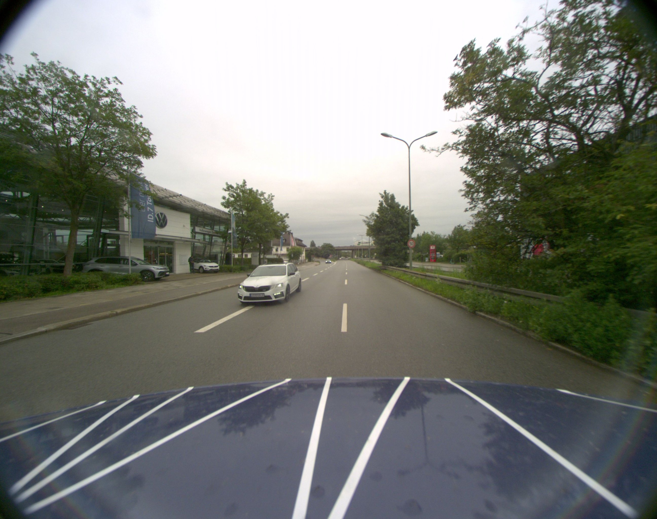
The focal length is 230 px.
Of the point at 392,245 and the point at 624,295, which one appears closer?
the point at 624,295

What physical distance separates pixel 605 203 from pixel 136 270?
20.5m

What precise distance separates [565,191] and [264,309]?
27.1ft

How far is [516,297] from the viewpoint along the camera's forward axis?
5.24 meters

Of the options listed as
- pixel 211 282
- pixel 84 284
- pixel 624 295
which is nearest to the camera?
pixel 624 295

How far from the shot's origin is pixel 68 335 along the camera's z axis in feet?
19.4

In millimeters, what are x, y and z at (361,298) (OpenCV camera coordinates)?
(1303, 1483, 9476)

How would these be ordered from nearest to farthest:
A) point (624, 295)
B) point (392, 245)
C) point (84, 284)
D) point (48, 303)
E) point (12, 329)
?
point (624, 295)
point (12, 329)
point (48, 303)
point (84, 284)
point (392, 245)

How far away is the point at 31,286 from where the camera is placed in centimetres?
933

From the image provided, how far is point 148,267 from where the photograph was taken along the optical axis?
50.9 ft

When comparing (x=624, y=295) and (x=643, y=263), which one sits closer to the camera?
(x=643, y=263)

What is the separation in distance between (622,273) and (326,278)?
17.3m

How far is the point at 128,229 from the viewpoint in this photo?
45.1 ft

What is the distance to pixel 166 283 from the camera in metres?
16.0

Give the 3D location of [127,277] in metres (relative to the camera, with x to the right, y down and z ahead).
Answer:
(-11.93, 0.89, 13.63)

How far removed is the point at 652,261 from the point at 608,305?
128 centimetres

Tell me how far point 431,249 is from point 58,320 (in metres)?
63.2

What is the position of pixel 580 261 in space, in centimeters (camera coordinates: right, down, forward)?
(368, 0, 339)

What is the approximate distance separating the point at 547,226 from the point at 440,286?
4159 millimetres

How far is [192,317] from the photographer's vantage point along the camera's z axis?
724 centimetres

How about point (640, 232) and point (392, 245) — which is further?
point (392, 245)

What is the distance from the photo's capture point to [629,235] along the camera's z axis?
3.03 metres

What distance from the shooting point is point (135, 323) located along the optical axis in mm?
6783
